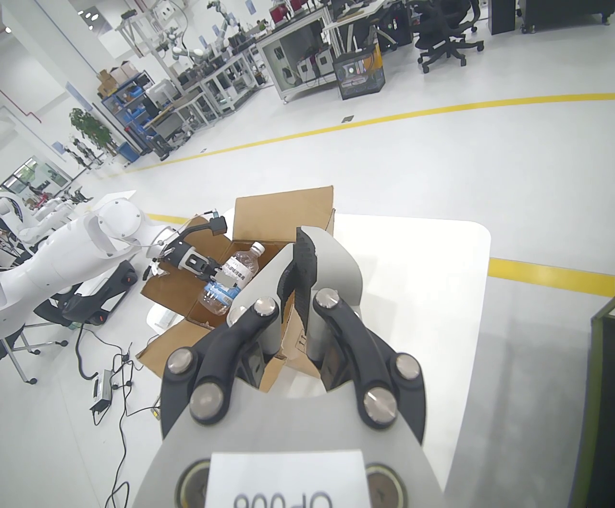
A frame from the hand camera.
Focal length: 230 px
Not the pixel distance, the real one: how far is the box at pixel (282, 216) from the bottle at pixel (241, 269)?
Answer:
Roughly 153 mm
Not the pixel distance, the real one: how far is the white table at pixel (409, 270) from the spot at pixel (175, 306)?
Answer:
Roughly 551 mm
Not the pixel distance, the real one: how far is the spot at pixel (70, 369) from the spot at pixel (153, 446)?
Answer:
Roughly 1344 mm
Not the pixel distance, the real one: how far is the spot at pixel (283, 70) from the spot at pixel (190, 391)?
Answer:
Roughly 4212 mm
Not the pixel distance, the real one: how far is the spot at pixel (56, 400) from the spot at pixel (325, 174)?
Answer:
Roughly 2921 mm
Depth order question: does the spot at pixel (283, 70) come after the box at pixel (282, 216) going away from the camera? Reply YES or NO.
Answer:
YES
